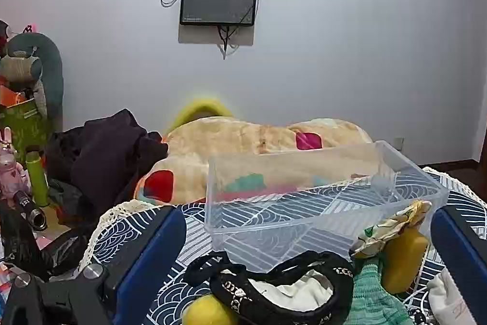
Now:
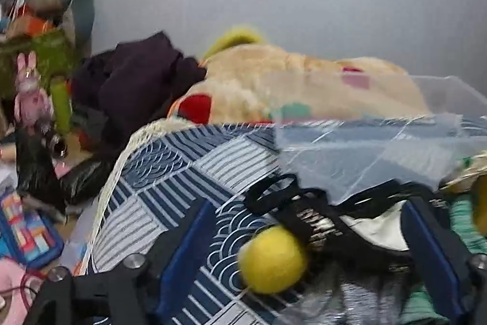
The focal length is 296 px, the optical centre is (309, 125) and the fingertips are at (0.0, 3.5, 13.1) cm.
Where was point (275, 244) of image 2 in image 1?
[206, 307]
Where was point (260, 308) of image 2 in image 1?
out of view
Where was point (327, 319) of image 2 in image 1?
out of view
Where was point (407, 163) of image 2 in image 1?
[336, 230]
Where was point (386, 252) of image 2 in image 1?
[290, 313]
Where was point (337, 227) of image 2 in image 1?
[248, 296]
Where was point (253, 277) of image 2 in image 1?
out of view
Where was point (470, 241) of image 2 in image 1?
[376, 299]
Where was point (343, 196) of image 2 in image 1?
[274, 264]
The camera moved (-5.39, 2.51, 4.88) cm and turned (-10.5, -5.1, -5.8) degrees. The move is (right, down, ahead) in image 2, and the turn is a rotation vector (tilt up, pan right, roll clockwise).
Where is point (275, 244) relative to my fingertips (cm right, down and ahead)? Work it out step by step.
Same point in image 1: (206, 307)
Lens distortion: too large to triangulate
Estimated depth ≈ 16.8 cm
Right of the camera ≈ -2.1 cm
Down from the camera ≈ 7.2 cm
From the fingertips = (right, down, depth) − fingertips = (-2.1, 7.2, 16.8) − (0.0, 3.5, 13.1) = (-2.1, 3.7, 3.7) cm
Would closing now pinch that exact spot? no
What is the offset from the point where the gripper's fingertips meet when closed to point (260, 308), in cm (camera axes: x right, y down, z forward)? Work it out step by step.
Same point in image 1: out of view, so can't triangulate
Estimated depth ≈ 16.9 cm
Right of the camera ≈ -3.3 cm
Down from the camera ≈ 12.3 cm
From the fingertips = (right, down, depth) − fingertips = (-3.3, 12.3, 16.9) − (0.0, 3.5, 13.1) = (-3.3, 8.8, 3.8) cm
Would closing now pinch that exact spot? no
